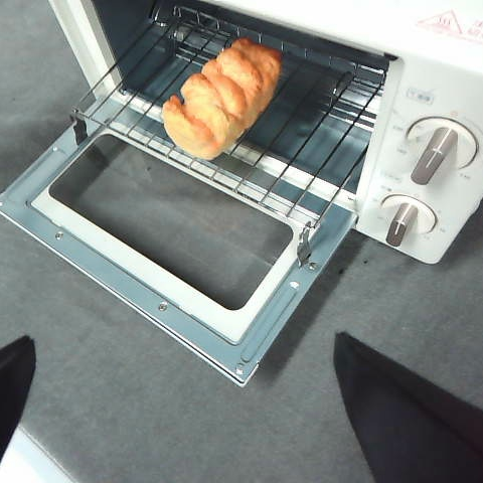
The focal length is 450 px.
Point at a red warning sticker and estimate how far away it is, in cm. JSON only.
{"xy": [448, 24], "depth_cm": 22.3}
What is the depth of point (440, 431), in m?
0.08
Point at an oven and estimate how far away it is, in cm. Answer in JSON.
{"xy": [210, 272], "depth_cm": 41.2}
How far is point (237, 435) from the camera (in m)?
0.34
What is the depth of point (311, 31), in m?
0.25
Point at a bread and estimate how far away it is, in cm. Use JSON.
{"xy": [226, 96], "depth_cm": 34.1}
